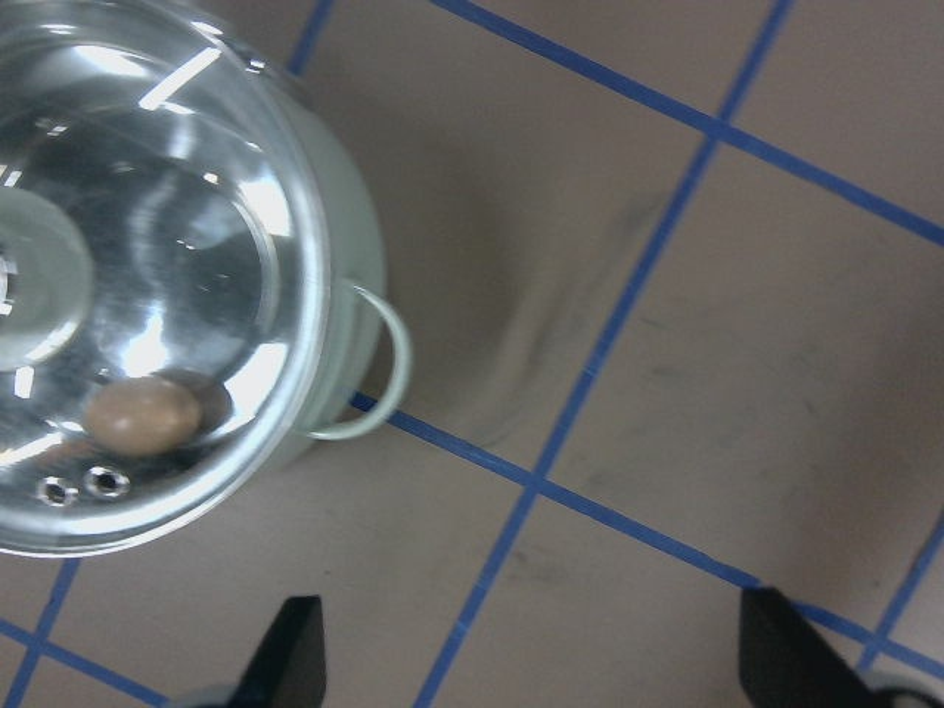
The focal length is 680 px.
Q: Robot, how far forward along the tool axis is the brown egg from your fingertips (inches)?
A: 6.9 in
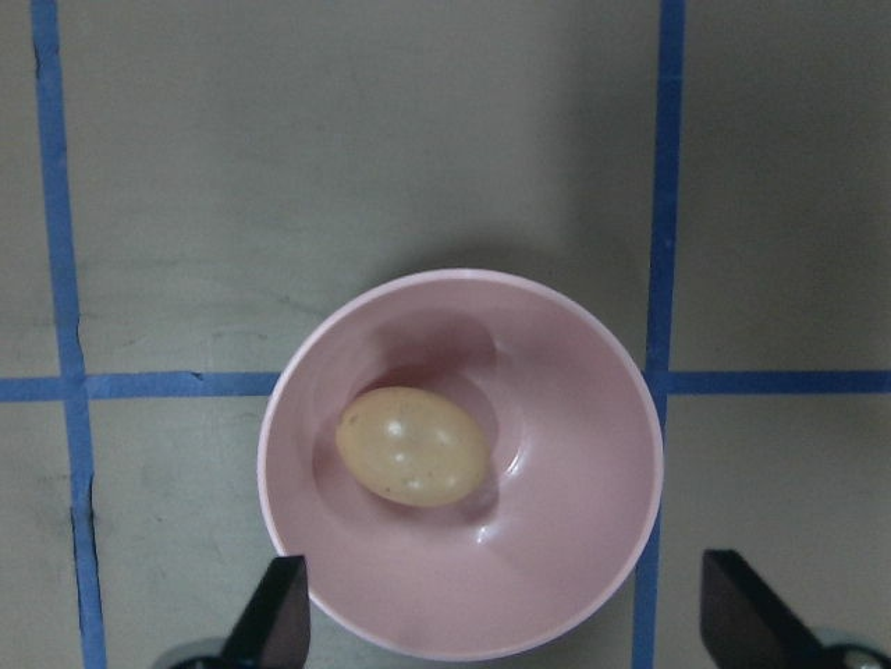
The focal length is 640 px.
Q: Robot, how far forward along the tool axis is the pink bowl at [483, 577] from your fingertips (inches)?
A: 3.4 in
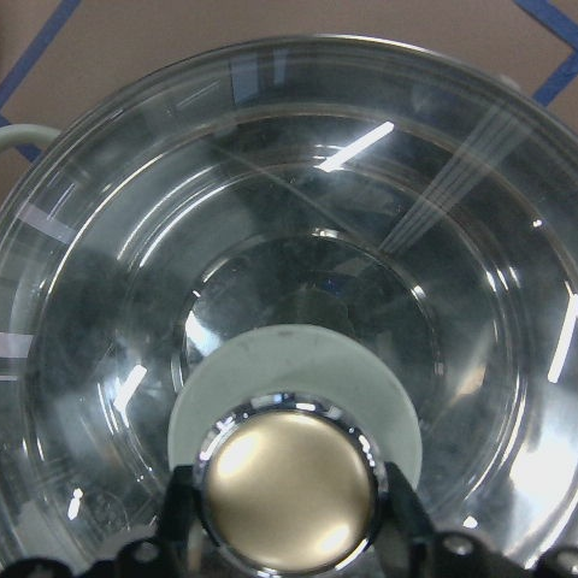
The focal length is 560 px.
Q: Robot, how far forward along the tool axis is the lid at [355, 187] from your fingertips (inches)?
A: 3.4 in
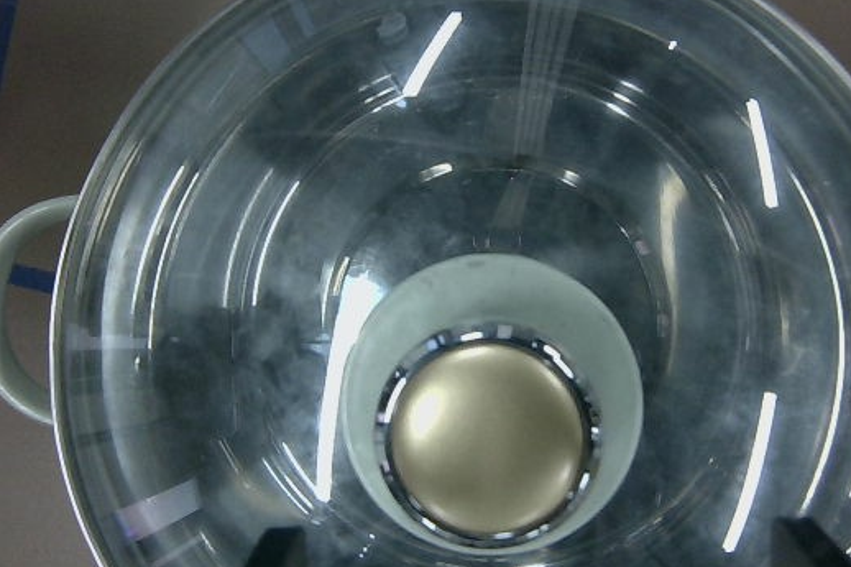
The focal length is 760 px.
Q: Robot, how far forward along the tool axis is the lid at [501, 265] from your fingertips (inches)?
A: 0.5 in
